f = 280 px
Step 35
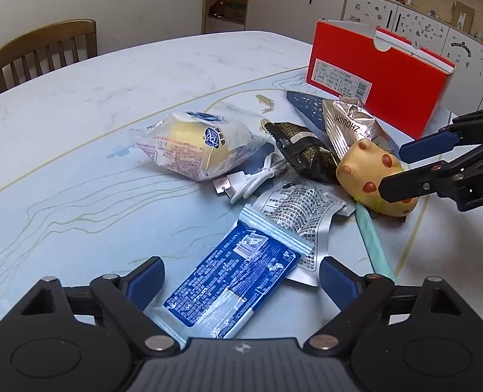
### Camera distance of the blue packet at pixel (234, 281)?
148 millimeters.

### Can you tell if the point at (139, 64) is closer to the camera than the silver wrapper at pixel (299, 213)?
Nope.

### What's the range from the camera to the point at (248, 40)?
608 millimeters.

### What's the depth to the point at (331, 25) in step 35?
342 millimeters.

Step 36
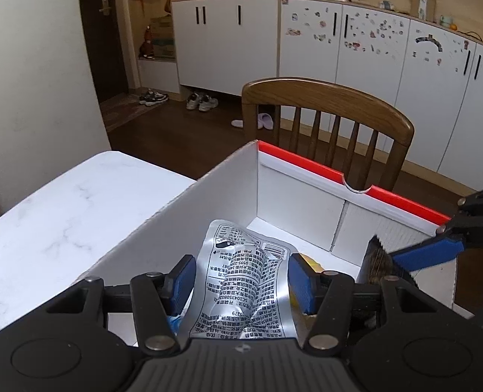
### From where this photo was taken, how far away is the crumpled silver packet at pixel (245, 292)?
148 millimeters.

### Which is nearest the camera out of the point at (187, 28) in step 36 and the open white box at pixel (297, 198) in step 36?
The open white box at pixel (297, 198) in step 36.

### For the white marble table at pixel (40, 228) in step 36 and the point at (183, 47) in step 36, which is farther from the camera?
The point at (183, 47) in step 36.

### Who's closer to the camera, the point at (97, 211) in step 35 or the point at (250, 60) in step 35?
The point at (97, 211) in step 35.

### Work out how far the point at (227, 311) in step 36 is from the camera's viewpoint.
138 millimeters.

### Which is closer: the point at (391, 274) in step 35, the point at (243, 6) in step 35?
The point at (391, 274) in step 35.

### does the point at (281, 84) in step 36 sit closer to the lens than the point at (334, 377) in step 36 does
Nope.

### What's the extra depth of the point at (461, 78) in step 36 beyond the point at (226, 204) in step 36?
823 millimeters.

